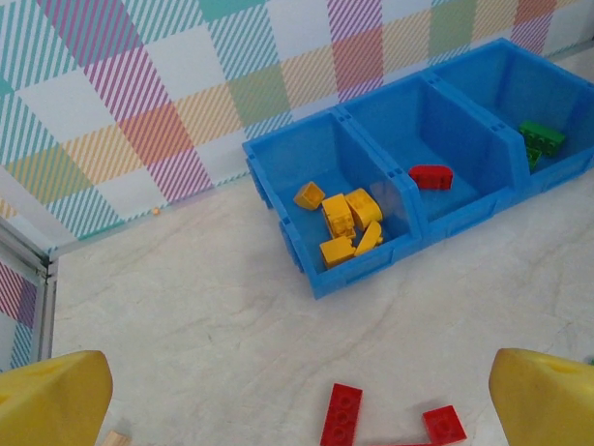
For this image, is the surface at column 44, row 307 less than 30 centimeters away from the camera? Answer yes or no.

No

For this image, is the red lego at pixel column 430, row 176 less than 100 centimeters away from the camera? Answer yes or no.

Yes

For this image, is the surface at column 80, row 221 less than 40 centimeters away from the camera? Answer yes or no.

No

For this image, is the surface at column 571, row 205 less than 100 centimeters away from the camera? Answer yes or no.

Yes

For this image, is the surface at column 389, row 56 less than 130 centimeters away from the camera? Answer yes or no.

Yes

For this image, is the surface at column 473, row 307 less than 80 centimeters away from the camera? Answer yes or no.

Yes

